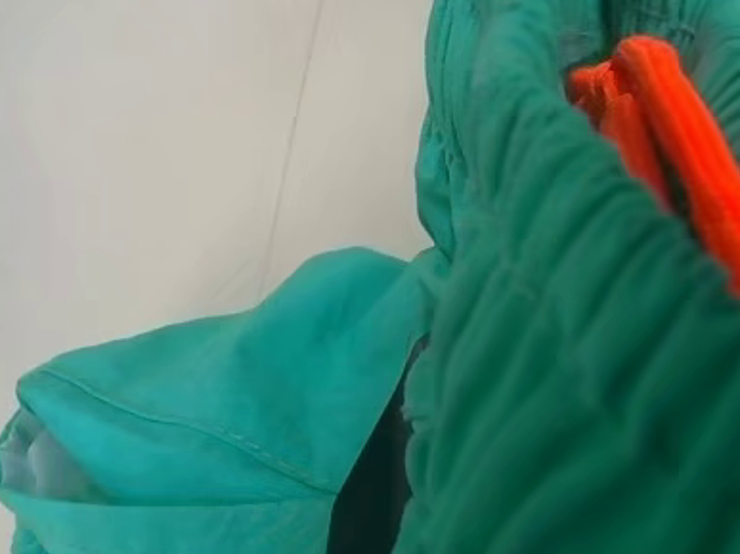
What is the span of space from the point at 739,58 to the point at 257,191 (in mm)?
241

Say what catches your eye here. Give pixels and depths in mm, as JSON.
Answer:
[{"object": "orange tag", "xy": [691, 157], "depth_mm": 64}]

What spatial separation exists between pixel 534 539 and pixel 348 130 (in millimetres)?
251

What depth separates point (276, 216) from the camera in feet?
0.953

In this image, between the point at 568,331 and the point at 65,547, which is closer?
the point at 568,331

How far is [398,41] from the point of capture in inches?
12.03

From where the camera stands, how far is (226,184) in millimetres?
307

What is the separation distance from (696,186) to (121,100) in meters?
0.331

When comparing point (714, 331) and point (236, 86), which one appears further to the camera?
point (236, 86)

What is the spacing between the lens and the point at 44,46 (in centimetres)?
39.4

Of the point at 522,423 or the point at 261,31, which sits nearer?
the point at 522,423

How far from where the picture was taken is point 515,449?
0.060 metres

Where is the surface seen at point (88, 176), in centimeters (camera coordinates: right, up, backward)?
(-12.2, 4.4, -33.9)

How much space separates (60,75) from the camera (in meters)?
0.378

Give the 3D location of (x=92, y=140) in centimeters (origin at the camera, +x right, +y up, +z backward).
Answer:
(-12.4, 6.2, -34.9)

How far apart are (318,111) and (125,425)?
18.4 centimetres

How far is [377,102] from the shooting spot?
296 mm

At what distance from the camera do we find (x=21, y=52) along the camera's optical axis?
1.309 ft
